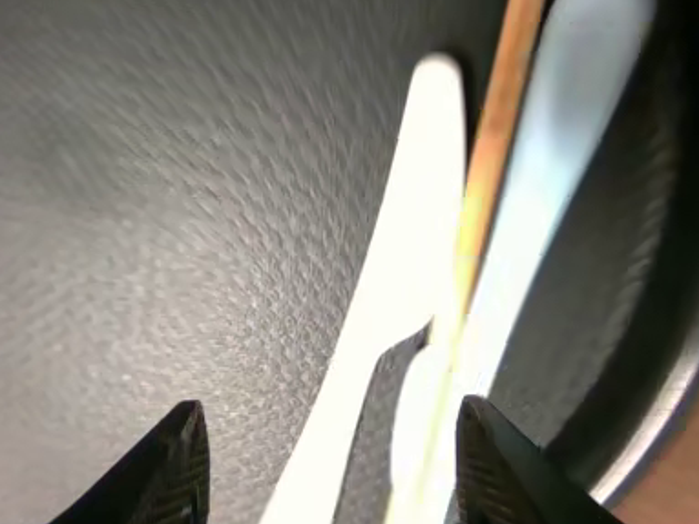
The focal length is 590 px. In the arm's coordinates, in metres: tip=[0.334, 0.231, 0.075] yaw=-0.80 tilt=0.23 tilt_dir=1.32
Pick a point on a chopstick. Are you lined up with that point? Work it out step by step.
Chopstick: at (519, 33)
Going straight down, the gripper lands at: (365, 283)
Offset right in the picture ≈ 0.039 m
Offset up in the picture ≈ 0.070 m
Picture right, in the arm's axes = (cos(yaw), sin(yaw)) = (cos(-0.80), sin(-0.80)) = (0.697, -0.717)
Picture up, in the arm's axes = (-sin(yaw), cos(yaw)) = (0.717, 0.697)
Move = offset right × picture right + offset up × picture up = 0.039 × (0.697, -0.717) + 0.070 × (0.717, 0.697) = (0.077, 0.021) m
Target = tip + move = (0.334, 0.231) + (0.077, 0.021) = (0.411, 0.252) m
Distance to move = √(0.077² + 0.021²) = 0.080 m
Lined up (within 0.02 m)? 0.080 ≥ 0.02, so no
